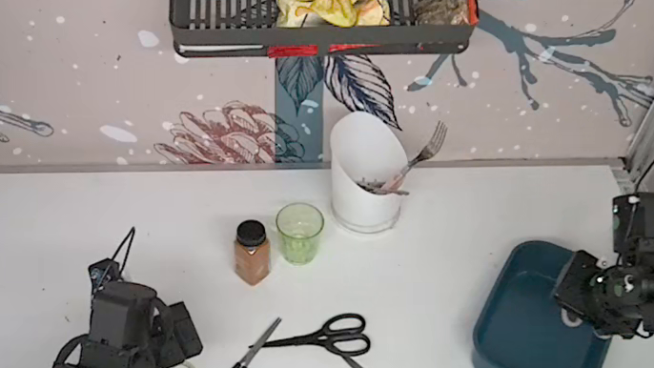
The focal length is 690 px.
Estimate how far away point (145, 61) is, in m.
1.120
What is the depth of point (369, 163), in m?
1.081
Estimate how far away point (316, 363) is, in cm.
98.5
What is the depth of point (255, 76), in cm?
115.8
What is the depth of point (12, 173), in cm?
125.3
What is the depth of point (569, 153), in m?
1.261
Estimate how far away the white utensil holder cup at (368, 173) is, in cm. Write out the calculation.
Edge pixels: (368, 113), (368, 233)
Real size ≈ 19.0 cm
Apparent size = 233 - 113 = 120 px
Distance = focal length * real size / apparent size = 690 * 19.0 / 120 = 109.2 cm
